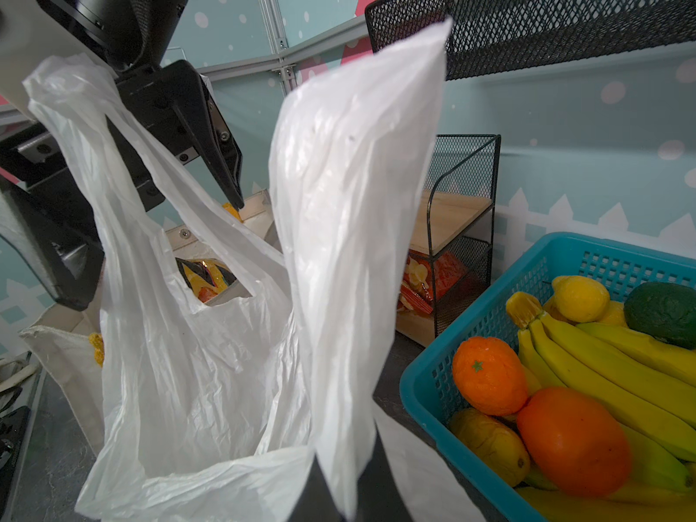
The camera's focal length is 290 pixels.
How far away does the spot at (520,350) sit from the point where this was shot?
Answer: Approximately 13.8 inches.
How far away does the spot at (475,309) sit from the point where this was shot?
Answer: Approximately 13.5 inches.
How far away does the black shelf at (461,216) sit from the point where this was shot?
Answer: Approximately 15.4 inches.
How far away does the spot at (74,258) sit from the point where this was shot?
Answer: Approximately 6.3 inches.
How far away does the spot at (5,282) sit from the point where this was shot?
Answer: Approximately 23.9 inches.
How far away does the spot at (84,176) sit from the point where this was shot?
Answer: Approximately 5.0 inches.
